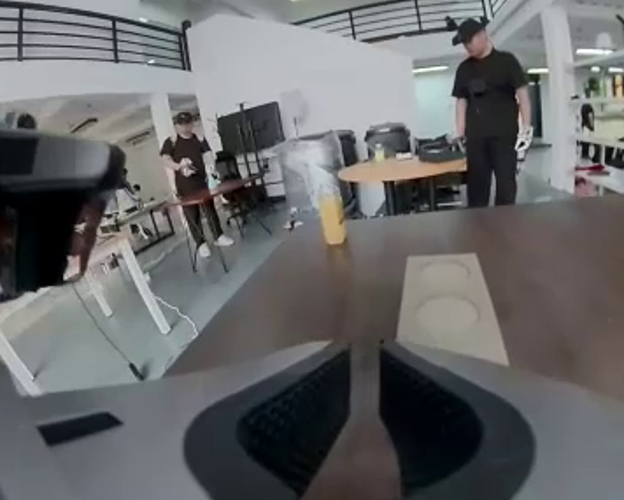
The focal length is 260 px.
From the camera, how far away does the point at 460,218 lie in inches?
26.59

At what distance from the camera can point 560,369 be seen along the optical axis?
22.7 cm

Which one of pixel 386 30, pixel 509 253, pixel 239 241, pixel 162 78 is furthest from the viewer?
pixel 386 30

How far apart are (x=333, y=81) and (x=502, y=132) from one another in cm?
288.1

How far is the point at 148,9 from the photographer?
4231 millimetres

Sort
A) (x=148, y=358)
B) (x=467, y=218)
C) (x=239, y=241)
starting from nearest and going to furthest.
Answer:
(x=467, y=218)
(x=148, y=358)
(x=239, y=241)

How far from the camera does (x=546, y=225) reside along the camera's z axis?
51.1 centimetres

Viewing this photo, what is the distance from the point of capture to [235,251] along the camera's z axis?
299.5 centimetres

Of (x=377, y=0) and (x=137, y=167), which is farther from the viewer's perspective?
(x=137, y=167)

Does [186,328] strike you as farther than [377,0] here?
No

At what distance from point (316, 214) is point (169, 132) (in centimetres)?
308.8

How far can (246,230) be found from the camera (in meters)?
3.616

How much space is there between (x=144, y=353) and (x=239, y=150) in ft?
11.125

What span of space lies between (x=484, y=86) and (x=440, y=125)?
4523 mm

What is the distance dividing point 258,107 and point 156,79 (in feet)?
6.051

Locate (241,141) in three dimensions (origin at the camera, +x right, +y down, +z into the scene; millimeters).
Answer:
(-1192, -1726, 4090)

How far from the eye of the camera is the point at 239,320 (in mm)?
501

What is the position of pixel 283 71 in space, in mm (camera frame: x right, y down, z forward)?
(-551, -2804, 3690)

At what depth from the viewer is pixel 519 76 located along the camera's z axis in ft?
4.102

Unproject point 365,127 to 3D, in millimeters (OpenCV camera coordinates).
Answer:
(774, -1858, 3682)

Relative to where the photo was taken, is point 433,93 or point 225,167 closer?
point 225,167

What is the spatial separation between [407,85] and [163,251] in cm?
428.0

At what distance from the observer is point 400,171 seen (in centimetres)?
161.7
